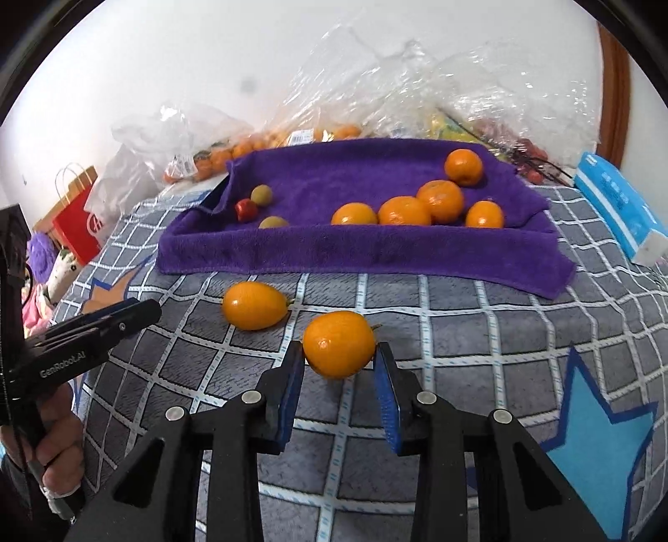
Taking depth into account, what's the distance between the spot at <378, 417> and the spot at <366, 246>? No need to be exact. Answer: About 4 inches.
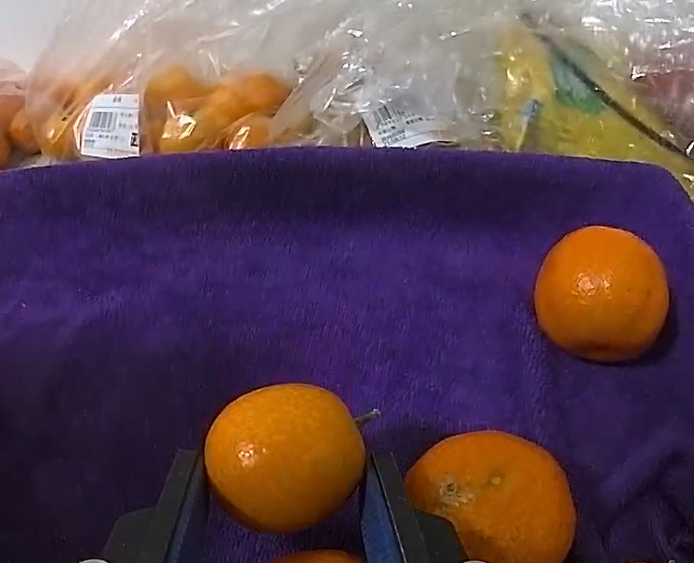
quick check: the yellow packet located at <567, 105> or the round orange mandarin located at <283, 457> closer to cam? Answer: The round orange mandarin.
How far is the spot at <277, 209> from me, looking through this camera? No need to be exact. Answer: About 9 inches.
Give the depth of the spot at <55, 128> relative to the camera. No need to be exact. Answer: About 12 inches.
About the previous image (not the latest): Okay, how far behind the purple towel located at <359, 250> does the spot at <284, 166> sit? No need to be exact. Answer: About 6 inches.
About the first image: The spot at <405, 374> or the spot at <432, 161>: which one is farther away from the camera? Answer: The spot at <432, 161>.
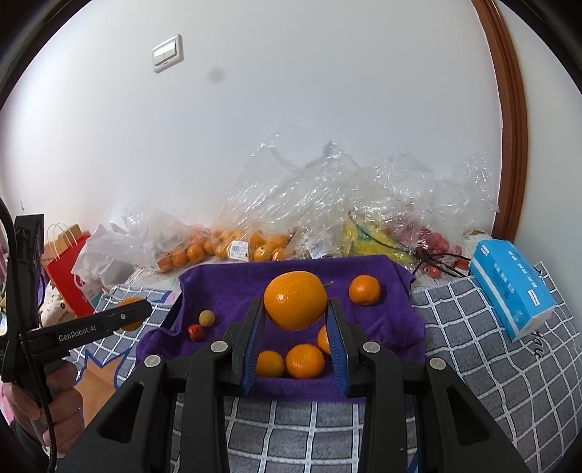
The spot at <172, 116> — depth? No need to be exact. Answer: About 16 inches.
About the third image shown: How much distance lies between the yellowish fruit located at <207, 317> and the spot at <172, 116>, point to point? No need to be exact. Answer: About 18 inches.
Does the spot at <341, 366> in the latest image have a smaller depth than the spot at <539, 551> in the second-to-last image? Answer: Yep.
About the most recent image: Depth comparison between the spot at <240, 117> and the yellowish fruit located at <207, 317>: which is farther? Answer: The spot at <240, 117>.
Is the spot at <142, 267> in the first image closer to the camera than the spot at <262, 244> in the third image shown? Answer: Yep.
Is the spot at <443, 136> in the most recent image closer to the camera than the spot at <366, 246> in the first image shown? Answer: Nope.
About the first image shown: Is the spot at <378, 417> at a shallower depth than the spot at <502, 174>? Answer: Yep.
